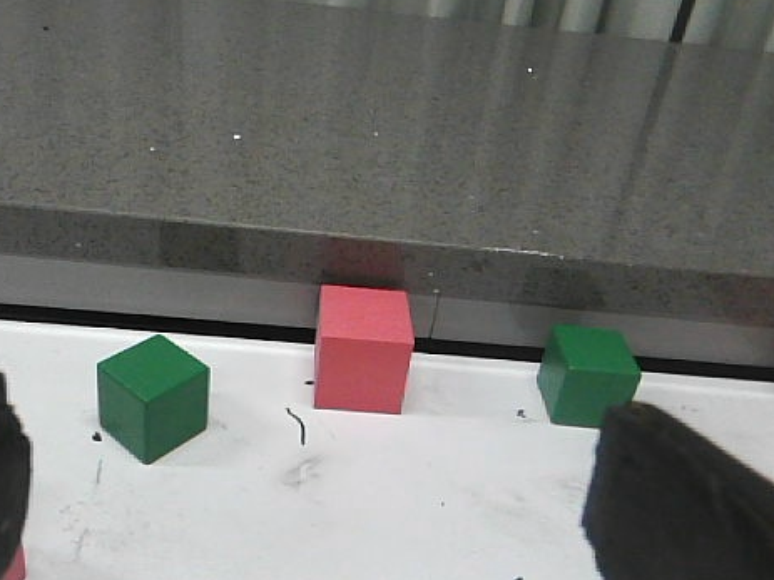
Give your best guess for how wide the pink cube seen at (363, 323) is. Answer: The physical width of the pink cube seen at (363, 323) comes out to 59 mm.
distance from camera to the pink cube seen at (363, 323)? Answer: The depth of the pink cube seen at (363, 323) is 527 mm.
